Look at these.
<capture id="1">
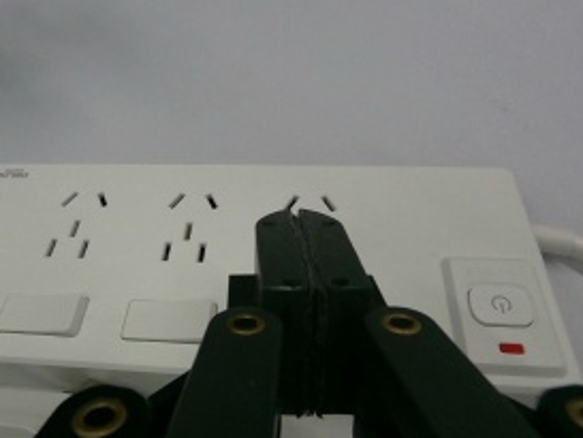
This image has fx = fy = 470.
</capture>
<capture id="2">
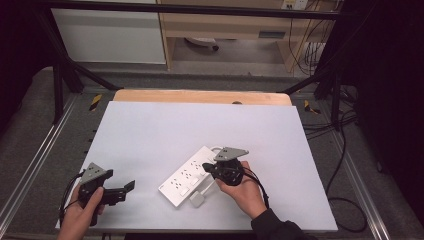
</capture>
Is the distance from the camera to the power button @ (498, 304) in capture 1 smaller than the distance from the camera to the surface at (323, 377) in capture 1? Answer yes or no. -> No.
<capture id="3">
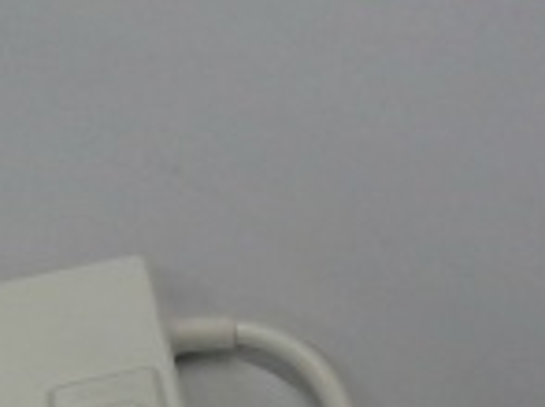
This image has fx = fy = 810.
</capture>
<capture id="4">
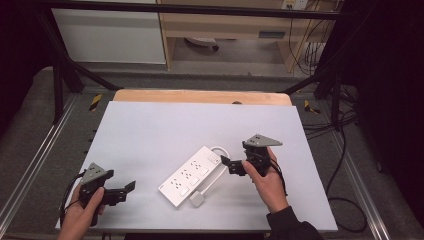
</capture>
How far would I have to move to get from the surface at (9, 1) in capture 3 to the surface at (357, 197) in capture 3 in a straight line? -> 22.1 centimeters.
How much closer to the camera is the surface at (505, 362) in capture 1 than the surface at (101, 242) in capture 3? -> 13.6 centimeters.
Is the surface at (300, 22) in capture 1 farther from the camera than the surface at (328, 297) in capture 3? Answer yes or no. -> Yes.
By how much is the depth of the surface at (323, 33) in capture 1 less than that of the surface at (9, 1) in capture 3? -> 11.7 centimeters.
